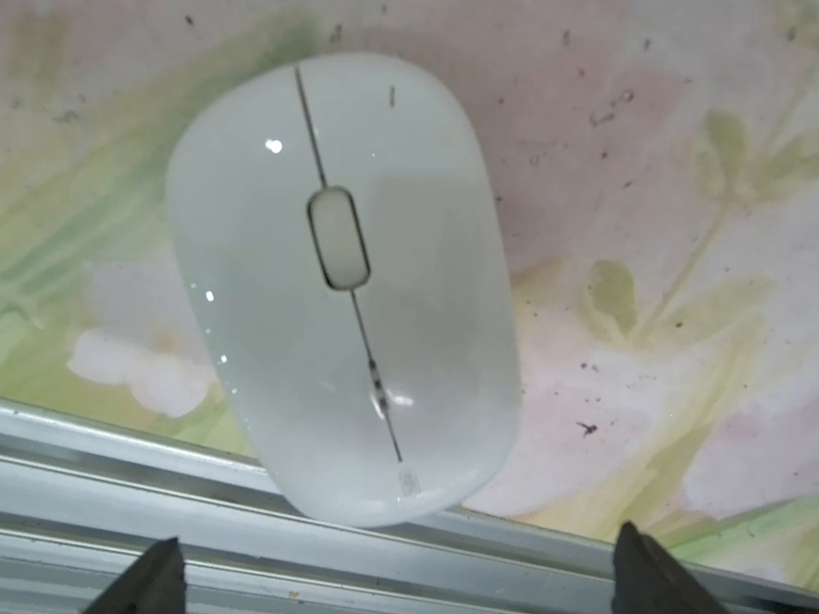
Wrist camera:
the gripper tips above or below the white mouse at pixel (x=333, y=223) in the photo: Below.
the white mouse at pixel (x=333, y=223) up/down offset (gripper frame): Up by 5.7 centimeters.
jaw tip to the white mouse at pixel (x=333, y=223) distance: 6.1 centimeters.
